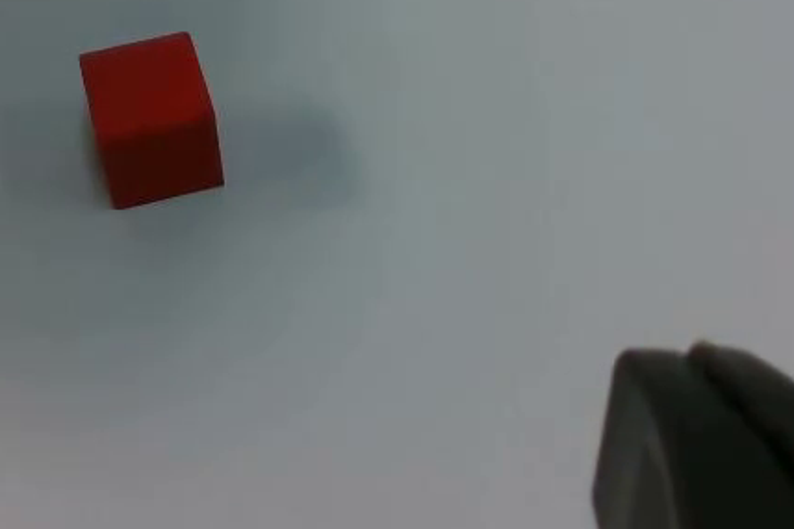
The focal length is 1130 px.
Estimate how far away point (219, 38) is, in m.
0.558
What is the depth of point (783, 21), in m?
0.543
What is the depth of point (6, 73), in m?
0.550
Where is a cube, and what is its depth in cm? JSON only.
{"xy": [151, 117], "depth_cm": 45.8}
